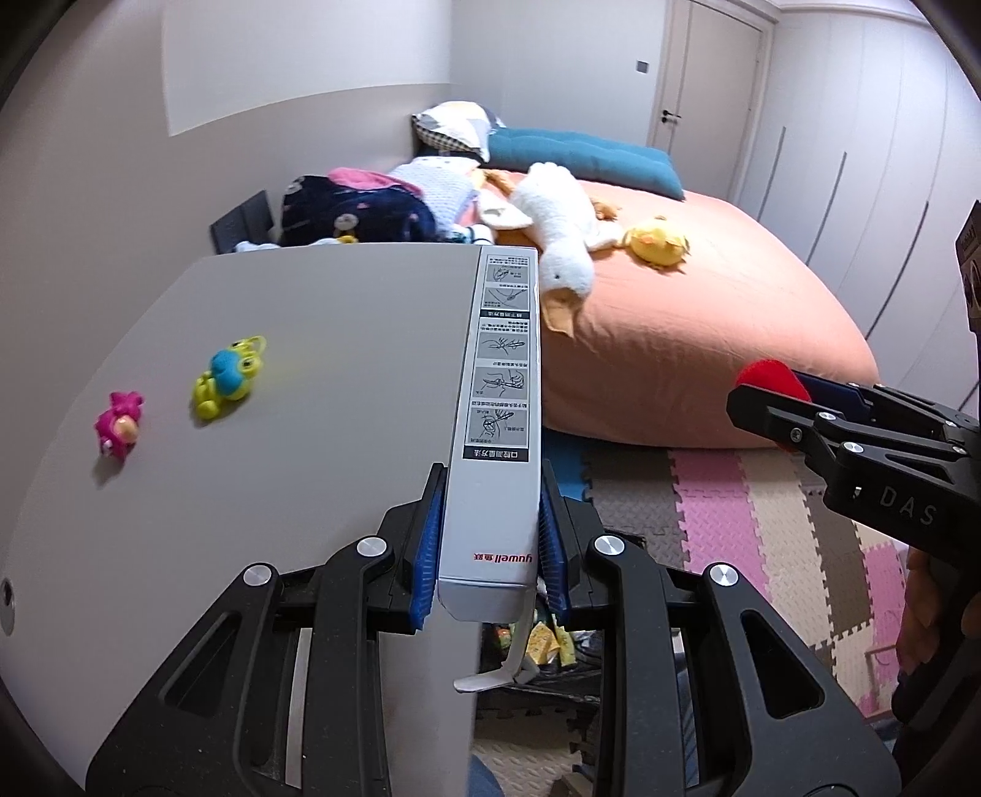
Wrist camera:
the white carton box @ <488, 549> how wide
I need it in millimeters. Approx. 25 mm
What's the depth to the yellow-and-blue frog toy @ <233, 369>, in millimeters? Approx. 242 mm
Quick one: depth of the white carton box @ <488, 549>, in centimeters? Approx. 9.0 cm
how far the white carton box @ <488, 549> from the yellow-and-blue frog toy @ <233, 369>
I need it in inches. Approx. 10.1 in
